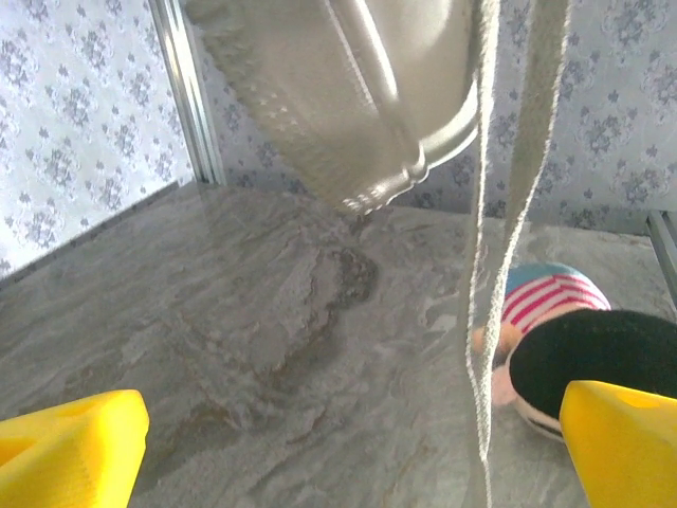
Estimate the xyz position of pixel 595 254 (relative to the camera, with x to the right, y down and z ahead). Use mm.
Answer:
(290, 0, 475)

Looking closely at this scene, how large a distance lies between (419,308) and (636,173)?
0.370m

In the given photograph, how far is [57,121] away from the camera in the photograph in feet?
1.785

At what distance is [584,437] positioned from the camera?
0.281ft

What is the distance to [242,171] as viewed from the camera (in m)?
0.791

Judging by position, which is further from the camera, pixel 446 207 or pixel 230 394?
pixel 446 207

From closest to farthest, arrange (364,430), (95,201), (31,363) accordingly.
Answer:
1. (364,430)
2. (31,363)
3. (95,201)

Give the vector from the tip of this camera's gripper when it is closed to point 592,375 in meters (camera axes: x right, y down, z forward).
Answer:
(0.145, 0.036, 0.148)

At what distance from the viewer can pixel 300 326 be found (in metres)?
0.405

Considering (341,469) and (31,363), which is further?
(31,363)

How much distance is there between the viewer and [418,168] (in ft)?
0.321

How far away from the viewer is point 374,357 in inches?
14.36

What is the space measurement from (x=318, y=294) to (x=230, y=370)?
0.409ft

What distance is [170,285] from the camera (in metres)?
0.477

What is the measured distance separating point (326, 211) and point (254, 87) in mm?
531

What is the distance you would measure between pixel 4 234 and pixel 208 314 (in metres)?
0.302

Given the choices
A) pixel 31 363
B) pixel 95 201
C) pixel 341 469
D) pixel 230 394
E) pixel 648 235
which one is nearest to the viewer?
pixel 341 469

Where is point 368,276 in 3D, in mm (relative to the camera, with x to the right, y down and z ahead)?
(28, 25, 467)

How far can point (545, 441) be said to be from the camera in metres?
0.287

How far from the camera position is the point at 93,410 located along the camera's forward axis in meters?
0.080

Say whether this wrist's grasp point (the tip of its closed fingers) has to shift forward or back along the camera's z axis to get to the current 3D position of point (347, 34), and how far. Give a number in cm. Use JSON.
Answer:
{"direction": "back", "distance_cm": 1.9}

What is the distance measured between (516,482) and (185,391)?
25.9 cm

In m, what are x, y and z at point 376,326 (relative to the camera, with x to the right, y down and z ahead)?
(0.031, 0.069, 0.398)

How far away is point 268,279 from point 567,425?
405 millimetres

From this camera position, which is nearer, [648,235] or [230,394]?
[230,394]

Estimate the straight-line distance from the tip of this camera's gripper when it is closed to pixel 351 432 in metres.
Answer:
0.232

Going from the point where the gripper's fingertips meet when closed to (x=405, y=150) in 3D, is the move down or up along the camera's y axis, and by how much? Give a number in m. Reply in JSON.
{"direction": "up", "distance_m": 0.058}
